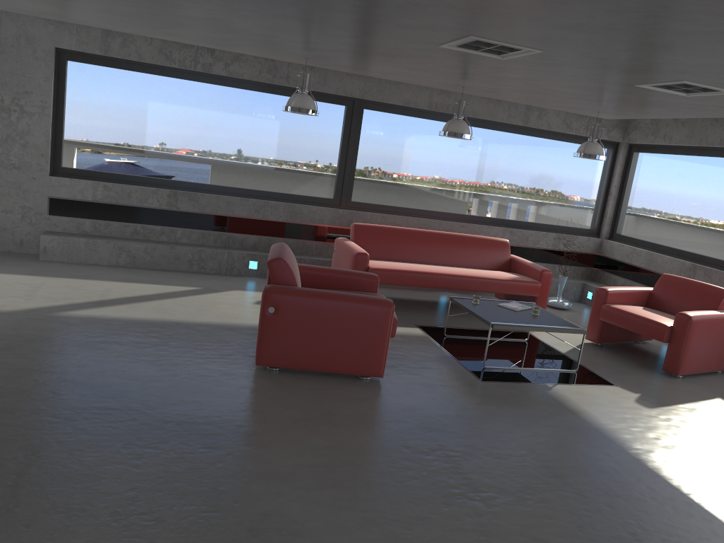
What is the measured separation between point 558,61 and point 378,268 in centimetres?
316

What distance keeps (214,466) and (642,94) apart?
4.86m

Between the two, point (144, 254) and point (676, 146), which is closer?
point (144, 254)

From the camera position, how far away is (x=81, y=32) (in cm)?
730

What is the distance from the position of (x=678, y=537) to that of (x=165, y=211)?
6.62 m

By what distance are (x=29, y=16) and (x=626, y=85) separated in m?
6.43

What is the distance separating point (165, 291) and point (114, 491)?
396 cm

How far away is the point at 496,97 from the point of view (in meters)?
7.57

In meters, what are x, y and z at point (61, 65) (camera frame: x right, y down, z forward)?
(-3.54, -2.43, 7.40)

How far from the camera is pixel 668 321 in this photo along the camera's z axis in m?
6.46

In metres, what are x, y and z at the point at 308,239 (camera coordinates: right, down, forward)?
(-0.73, -0.44, 8.57)

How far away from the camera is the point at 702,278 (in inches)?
312

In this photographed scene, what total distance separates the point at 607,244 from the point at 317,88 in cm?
505

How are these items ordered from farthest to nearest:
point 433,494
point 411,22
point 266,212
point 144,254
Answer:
1. point 266,212
2. point 144,254
3. point 411,22
4. point 433,494

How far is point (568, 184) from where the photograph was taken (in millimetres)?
9624

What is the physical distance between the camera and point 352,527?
9.99ft

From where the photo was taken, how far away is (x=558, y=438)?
14.5ft

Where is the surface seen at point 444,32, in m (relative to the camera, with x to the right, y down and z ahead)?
(0.55, -1.61, 4.22)

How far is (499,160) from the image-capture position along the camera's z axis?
30.3 ft

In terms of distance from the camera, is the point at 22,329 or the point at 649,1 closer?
the point at 649,1

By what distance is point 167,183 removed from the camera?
801 centimetres

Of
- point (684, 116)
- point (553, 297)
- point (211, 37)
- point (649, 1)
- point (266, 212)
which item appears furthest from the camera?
point (553, 297)
